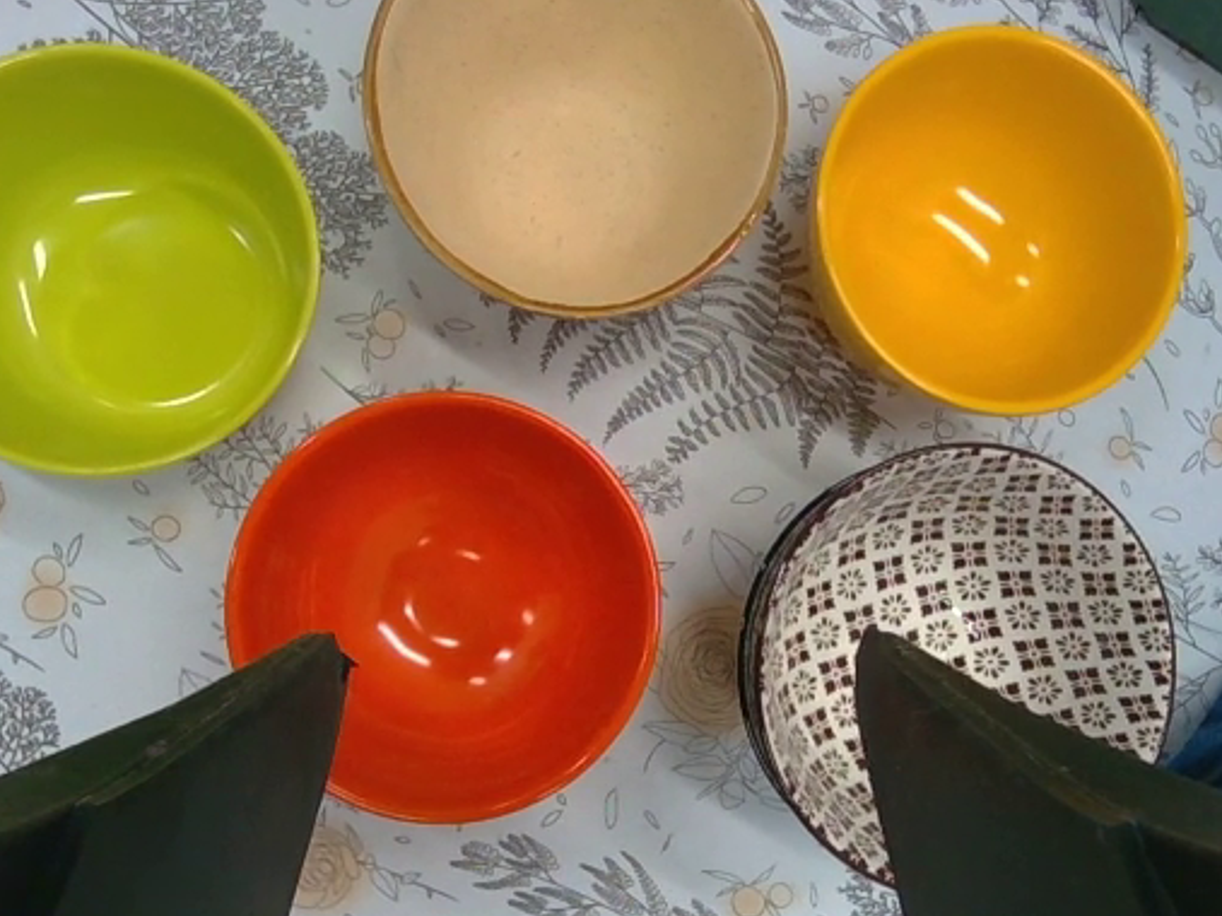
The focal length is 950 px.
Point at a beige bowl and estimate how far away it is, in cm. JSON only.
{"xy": [574, 107], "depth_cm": 29.8}
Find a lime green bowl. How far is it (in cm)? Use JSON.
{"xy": [87, 256], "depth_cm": 28.1}
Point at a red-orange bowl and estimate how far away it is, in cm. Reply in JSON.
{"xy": [447, 533], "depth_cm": 28.2}
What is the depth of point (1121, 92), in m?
0.268
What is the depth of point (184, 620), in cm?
29.0
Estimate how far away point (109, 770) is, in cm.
9.0
